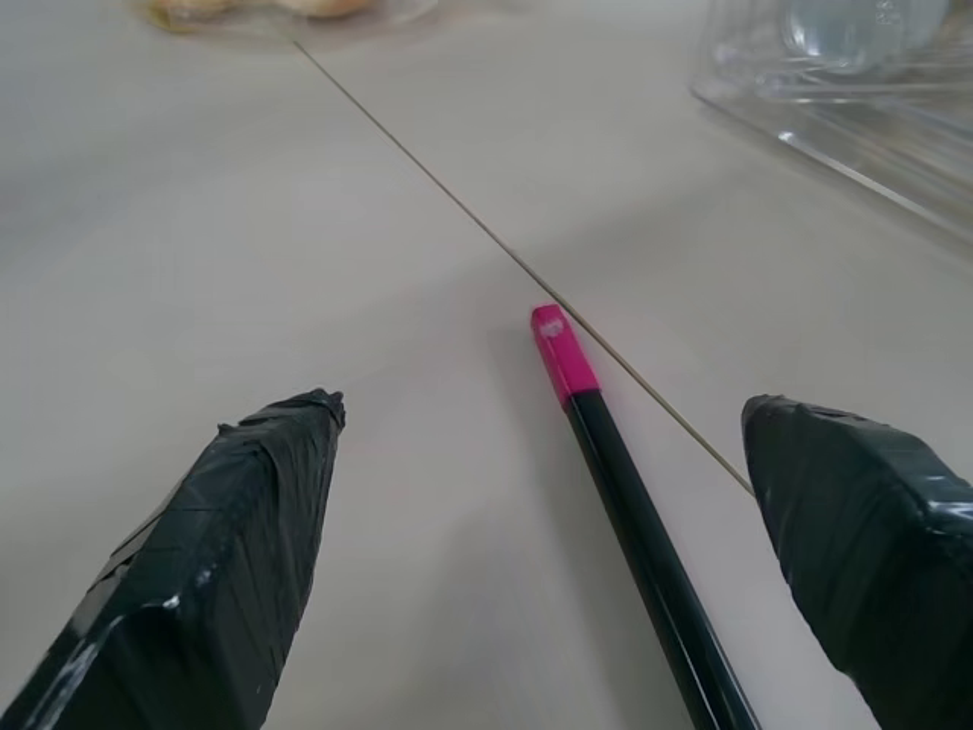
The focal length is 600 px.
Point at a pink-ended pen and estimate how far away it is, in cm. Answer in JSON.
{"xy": [718, 706], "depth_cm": 10.8}
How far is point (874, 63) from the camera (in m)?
0.20
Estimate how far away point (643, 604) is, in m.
0.12
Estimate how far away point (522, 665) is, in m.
0.12
